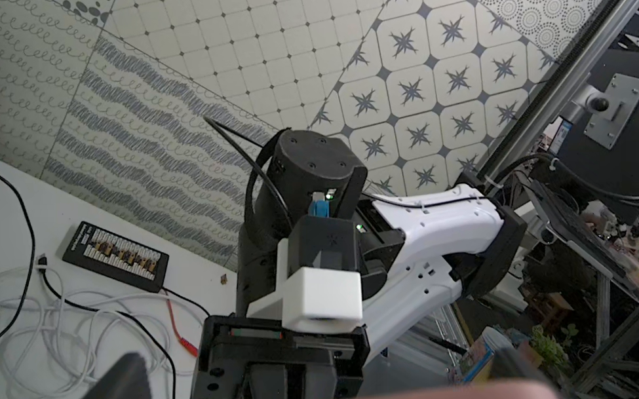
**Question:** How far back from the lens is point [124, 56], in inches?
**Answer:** 26.7

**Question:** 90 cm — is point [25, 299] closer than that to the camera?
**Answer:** yes

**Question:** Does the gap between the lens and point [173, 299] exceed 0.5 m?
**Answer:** yes

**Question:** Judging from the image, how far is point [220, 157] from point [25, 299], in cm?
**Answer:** 33.3

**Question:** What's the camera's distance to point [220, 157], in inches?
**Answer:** 30.4

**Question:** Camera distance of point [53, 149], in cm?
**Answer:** 74.5

